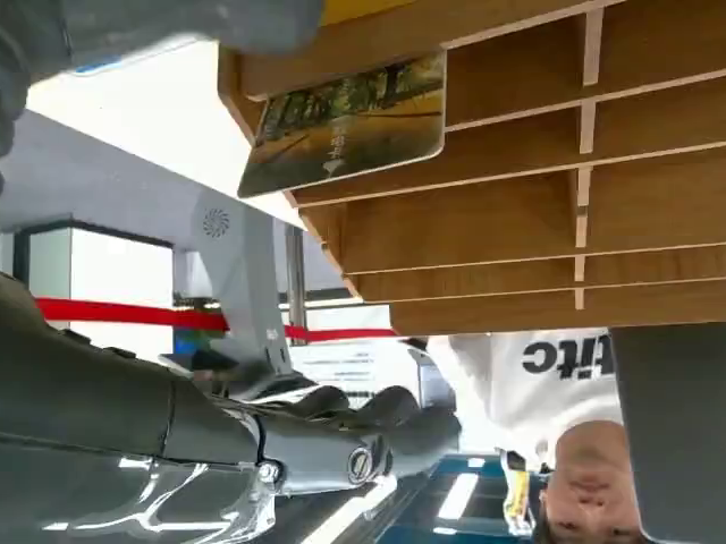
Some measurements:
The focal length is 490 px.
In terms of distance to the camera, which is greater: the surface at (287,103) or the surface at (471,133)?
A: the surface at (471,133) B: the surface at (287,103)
A
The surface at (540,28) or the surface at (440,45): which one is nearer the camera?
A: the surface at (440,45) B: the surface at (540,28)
A
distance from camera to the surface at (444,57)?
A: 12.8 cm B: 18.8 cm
A
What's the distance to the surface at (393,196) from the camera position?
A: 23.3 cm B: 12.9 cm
A
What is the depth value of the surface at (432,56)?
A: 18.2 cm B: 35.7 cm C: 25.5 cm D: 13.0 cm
D
